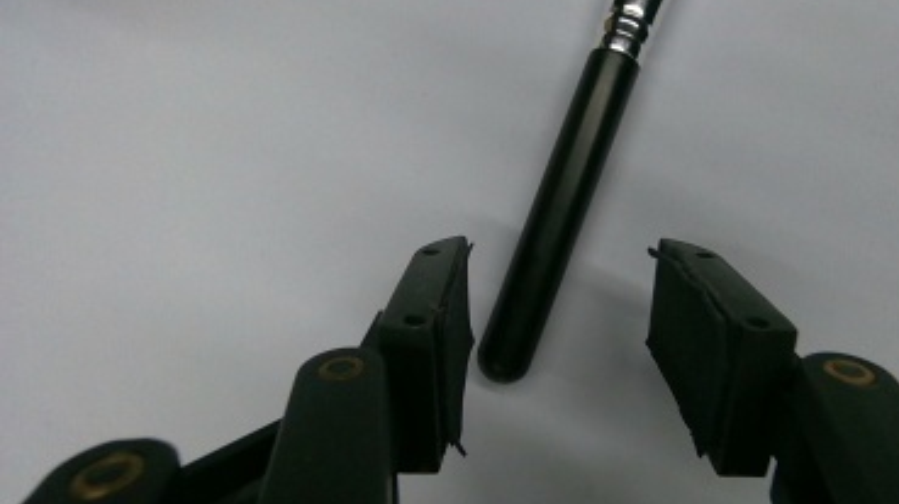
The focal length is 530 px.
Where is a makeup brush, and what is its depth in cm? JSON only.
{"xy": [554, 230], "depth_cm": 11.2}
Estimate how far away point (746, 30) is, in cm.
12.4
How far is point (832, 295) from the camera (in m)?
0.117
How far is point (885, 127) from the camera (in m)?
0.120
